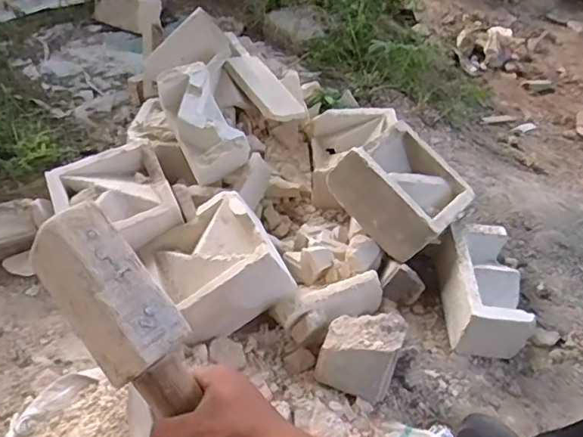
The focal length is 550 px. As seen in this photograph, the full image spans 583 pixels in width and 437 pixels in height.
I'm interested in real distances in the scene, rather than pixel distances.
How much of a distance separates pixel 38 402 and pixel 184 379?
41.3 centimetres

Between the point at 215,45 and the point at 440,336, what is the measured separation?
2.457 feet

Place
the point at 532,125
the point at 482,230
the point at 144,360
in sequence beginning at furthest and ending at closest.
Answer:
1. the point at 532,125
2. the point at 482,230
3. the point at 144,360

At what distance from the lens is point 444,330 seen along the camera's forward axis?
91.6 centimetres

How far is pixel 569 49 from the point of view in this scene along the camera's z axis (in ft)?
6.939

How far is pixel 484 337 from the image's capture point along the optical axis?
901mm

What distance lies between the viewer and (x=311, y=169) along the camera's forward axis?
3.867ft

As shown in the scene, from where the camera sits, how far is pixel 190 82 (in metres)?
0.994

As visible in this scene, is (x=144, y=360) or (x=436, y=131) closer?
(x=144, y=360)

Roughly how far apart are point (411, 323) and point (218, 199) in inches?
15.25

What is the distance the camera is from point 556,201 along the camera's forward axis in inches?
45.84

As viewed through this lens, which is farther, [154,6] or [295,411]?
[154,6]

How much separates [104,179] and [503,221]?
30.04 inches

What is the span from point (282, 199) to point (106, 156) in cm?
35.4

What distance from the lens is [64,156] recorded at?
113.2 cm

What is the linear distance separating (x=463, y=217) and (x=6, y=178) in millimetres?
923

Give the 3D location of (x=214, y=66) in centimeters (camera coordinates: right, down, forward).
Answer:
(-16.9, -33.2, 118.9)

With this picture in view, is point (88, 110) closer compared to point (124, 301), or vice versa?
point (124, 301)

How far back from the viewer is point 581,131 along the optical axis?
5.779 feet

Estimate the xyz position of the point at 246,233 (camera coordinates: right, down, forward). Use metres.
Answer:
(-0.074, 0.025, 0.884)

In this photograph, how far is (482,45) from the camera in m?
2.057

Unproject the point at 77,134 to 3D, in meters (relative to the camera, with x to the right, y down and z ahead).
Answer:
(-0.492, -0.192, 1.240)

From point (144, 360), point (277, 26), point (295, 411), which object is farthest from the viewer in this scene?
point (277, 26)
